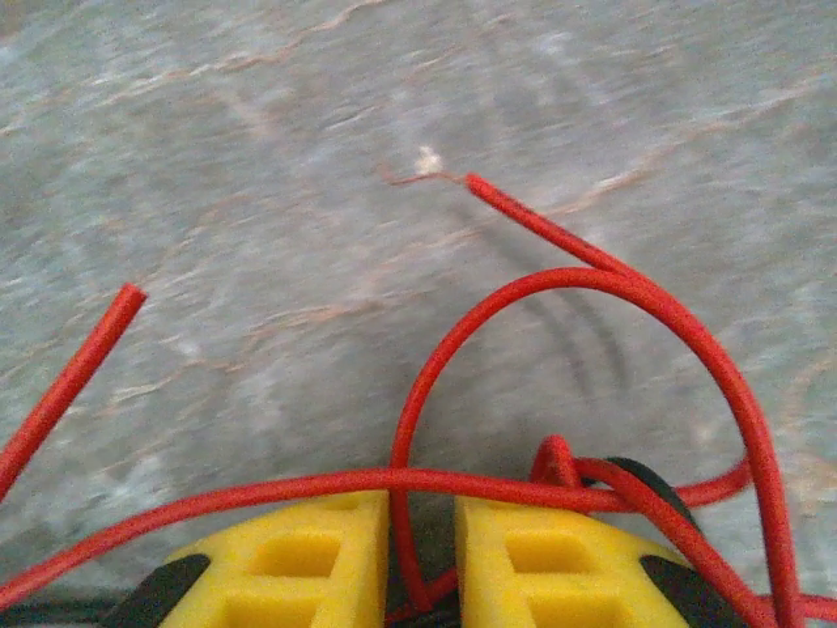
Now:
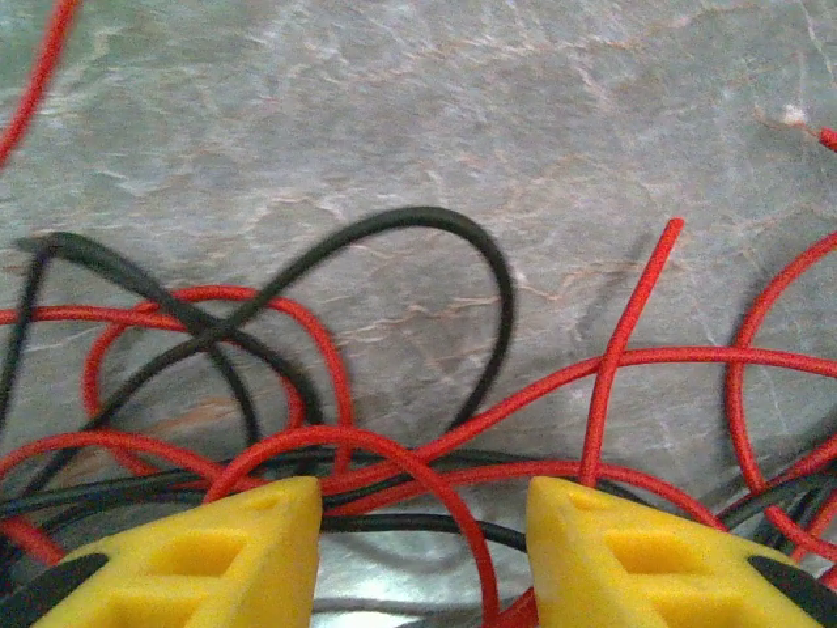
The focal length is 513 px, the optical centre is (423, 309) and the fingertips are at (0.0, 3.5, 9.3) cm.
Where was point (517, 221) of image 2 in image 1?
[175, 284]
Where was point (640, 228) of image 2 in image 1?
[322, 267]
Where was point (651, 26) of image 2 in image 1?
[301, 32]
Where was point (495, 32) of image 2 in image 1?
[116, 65]
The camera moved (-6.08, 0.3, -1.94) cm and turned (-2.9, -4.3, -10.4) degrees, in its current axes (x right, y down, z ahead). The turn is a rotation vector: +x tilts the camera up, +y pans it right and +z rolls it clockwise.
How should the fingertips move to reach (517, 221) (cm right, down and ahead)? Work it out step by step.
Same point in image 1: (175, 284)
Lens distortion: small
With the camera's turn undone = (175, 284) rotated by (2.9, 4.3, 10.4) degrees = (230, 219)
Parallax in x = 230 − 517 = -287 px
Pixels from centre = 230 − 423 = -193 px
Depth = (focal length × move right − pixels from centre × move ahead) ÷ parallax = (513 × (-6.08) − (-193) × (-1.94)) ÷ (-287) = (-3119.04 − 374.42) ÷ (-287) = -3493.46 ÷ (-287) = 12.2 cm
Right of the camera = (x − centre x) × depth ÷ focal length = (517 − 423) × 12.2 ÷ 513 = 2.2 cm
Down from the camera = (y − centre y) × depth ÷ focal length = (221 − 309) × 12.2 ÷ 513 = -2.1 cm
Offset = (right, down, depth) − fingertips = (2.2, -2.1, 12.2) − (0.0, 3.5, 9.3) = (2.2, -5.6, 2.9) cm
Between the fingers? no
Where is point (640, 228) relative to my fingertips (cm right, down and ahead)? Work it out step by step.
Same point in image 1: (322, 267)
Lens distortion: small
With the camera's turn undone = (322, 267) rotated by (2.9, 4.3, 10.4) degrees = (372, 227)
Parallax in x = 372 − 640 = -268 px
Pixels from centre = 372 − 423 = -51 px
Depth = (focal length × move right − pixels from centre × move ahead) ÷ parallax = (513 × (-6.08) − (-51) × (-1.94)) ÷ (-268) = (-3119.04 − 98.94) ÷ (-268) = -3217.98 ÷ (-268) = 12.0 cm
Right of the camera = (x − centre x) × depth ÷ focal length = (640 − 423) × 12.0 ÷ 513 = 5.1 cm
Down from the camera = (y − centre y) × depth ÷ focal length = (228 − 309) × 12.0 ÷ 513 = -1.9 cm
Offset = (right, down, depth) − fingertips = (5.1, -1.9, 12.0) − (0.0, 3.5, 9.3) = (5.1, -5.4, 2.7) cm
Between the fingers? no
